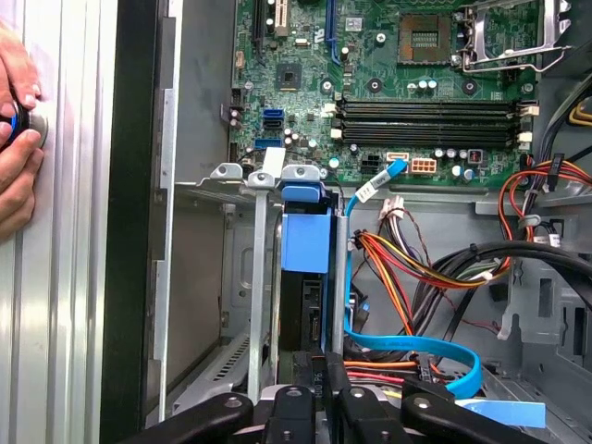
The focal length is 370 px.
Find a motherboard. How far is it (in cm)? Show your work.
Location: (358, 85)
Endpoints: (233, 90), (535, 94)
Span in pixels = sqrt((535 - 233)^2 + (94 - 90)^2) = 302 px
Actual span ≈ 24.0 cm
Distance = focal length * actual span / span in pixels = 370 * 24.0 / 302 = 29.4 cm
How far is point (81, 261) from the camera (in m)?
0.35
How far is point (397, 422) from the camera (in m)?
0.09
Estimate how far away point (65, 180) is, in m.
0.35
